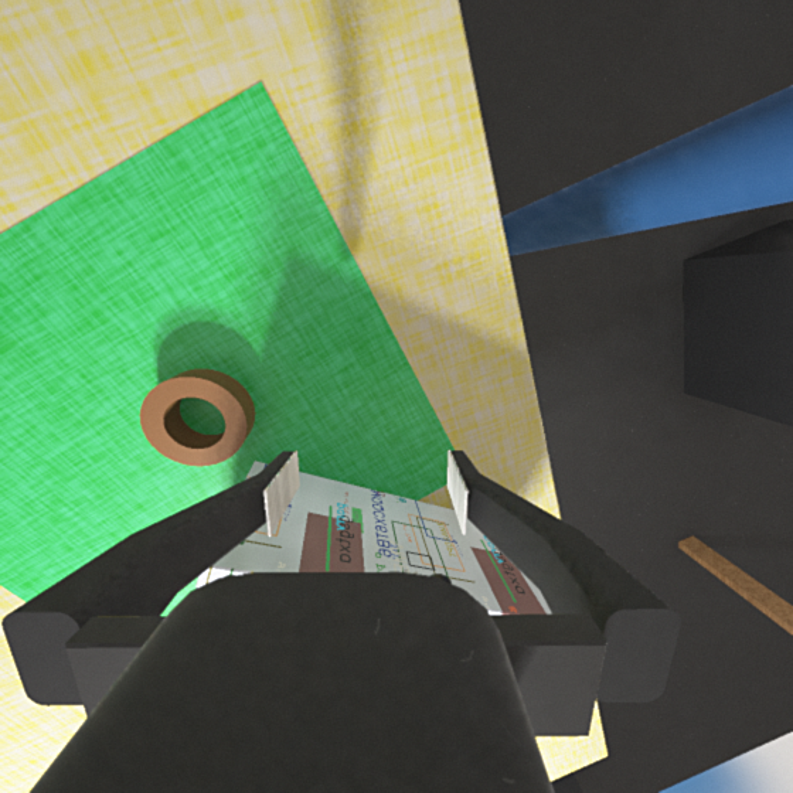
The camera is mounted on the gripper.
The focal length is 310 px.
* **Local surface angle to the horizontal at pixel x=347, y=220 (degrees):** 0
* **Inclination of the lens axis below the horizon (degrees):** 69
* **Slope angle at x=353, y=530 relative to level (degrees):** 90
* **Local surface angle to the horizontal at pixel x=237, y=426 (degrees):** 0
